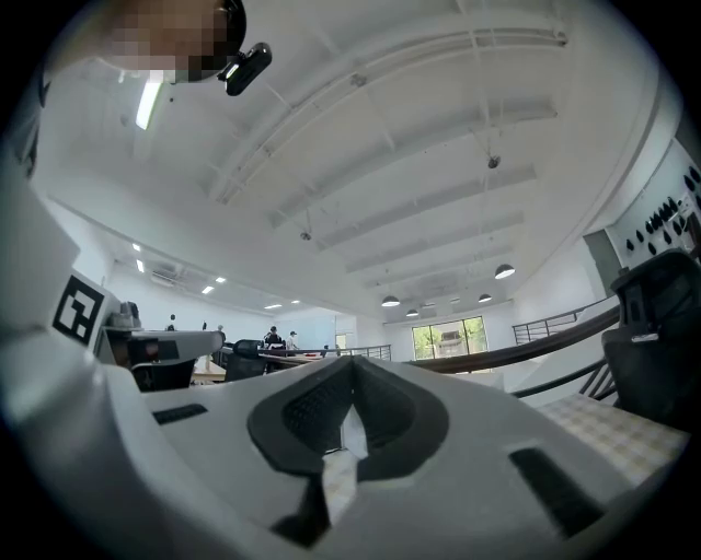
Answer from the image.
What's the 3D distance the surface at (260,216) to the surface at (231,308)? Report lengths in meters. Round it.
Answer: 4.83 meters.
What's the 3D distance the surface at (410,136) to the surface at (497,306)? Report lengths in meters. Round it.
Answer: 6.84 meters.
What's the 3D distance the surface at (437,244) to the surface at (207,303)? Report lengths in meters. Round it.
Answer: 8.34 meters.
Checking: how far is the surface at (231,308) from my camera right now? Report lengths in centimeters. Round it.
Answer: 585 centimeters.
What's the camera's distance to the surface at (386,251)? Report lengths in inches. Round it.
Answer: 189 inches.
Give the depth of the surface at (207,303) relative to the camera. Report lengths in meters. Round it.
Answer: 5.22 meters.
